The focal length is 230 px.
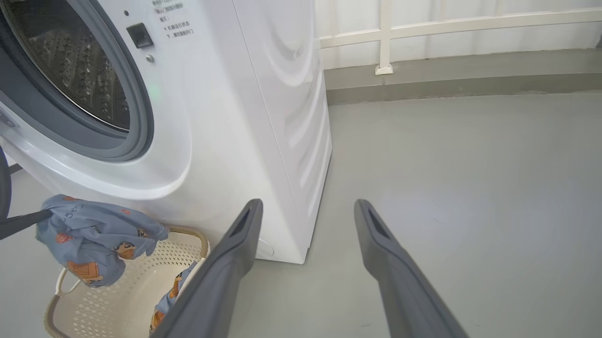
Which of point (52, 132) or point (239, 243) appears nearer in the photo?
point (239, 243)

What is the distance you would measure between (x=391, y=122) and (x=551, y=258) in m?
0.562

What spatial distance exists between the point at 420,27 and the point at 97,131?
3.430 feet

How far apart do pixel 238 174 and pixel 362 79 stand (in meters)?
0.849

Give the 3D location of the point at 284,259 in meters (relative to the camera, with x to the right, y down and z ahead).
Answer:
(-0.032, 0.186, 0.467)

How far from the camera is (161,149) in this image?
13.72 inches

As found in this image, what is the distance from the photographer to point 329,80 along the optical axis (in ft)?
3.416

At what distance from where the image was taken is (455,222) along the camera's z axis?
0.496 m

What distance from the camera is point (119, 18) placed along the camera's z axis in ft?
0.733

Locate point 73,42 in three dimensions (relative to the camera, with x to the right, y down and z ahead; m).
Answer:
(-0.484, -0.267, 0.469)

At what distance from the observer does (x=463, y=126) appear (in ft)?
2.440

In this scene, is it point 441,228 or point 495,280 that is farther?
point 441,228

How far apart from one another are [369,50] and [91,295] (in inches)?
46.76

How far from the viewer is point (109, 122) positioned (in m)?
0.453

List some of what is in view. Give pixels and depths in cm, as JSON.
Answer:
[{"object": "steel drum", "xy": [79, 71], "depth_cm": 49.4}, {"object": "white rail", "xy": [385, 37], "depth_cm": 89.8}]

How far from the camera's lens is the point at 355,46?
1.001 metres

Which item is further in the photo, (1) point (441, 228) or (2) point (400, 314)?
(1) point (441, 228)

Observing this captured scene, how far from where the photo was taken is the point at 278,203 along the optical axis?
1.139 ft
